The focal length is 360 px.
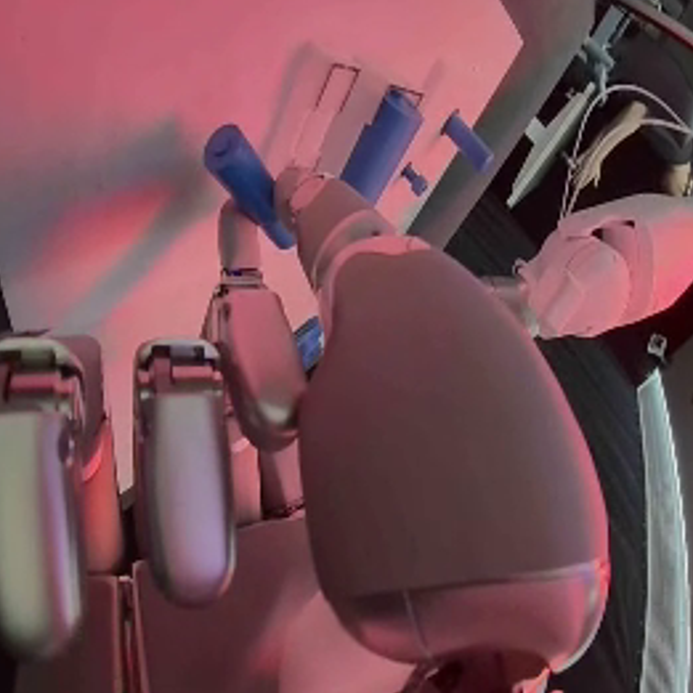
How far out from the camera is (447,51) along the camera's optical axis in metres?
0.191

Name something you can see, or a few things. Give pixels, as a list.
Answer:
- small blue plastic peg (245, 168)

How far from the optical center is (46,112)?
0.063 meters

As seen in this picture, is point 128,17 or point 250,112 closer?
point 128,17

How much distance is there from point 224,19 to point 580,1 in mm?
502

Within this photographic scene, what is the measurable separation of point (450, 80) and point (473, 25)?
0.037m

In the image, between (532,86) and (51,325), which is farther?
(532,86)

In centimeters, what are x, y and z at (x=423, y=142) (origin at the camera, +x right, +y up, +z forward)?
(6.0, 12.3, 24.9)

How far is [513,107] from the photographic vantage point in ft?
1.356

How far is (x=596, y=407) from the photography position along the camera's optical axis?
1901mm

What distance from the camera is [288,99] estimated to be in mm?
130

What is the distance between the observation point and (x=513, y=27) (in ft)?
0.784

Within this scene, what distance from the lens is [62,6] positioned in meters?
0.050

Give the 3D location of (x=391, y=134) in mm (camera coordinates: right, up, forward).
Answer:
(22, 79, 154)

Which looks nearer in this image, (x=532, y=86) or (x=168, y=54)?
(x=168, y=54)

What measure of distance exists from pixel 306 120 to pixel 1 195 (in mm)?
114

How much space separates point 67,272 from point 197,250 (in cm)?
6.3

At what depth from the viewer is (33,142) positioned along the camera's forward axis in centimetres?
6.5
